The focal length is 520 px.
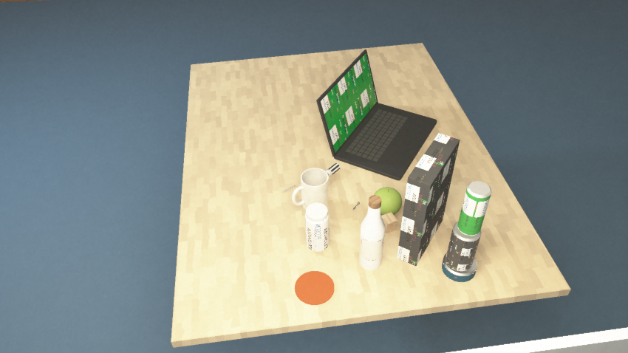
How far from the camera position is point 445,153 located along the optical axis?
123.2cm

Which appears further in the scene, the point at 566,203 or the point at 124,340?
the point at 566,203

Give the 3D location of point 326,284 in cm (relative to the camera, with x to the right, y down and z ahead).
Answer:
(3.3, 27.4, 131.3)

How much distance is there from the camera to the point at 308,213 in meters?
1.32

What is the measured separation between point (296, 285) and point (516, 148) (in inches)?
70.87

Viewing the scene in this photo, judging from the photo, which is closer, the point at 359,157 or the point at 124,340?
the point at 359,157

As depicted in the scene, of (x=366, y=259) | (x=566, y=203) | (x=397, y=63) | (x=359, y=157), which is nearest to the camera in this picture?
(x=366, y=259)

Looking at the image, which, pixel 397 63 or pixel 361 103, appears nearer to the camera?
pixel 361 103

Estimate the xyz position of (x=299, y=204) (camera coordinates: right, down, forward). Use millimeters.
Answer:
(-41, 82, 1490)

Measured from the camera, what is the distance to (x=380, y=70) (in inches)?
81.23

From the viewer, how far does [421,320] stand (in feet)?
6.43

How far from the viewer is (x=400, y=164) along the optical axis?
1.63 metres

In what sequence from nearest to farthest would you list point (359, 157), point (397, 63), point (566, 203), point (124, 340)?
point (359, 157), point (124, 340), point (397, 63), point (566, 203)

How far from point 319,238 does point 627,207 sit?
1.73 m

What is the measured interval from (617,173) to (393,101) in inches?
53.51

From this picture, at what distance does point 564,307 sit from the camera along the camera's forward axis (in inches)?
78.31

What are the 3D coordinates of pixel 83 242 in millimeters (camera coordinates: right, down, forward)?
(-1019, 293, 2281)

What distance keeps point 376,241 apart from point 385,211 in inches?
7.44

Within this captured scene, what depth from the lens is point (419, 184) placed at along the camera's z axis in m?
1.17

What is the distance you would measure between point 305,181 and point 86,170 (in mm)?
1605

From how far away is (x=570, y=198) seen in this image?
241.3cm

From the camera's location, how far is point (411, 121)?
1793 millimetres

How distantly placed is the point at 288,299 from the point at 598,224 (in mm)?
1658
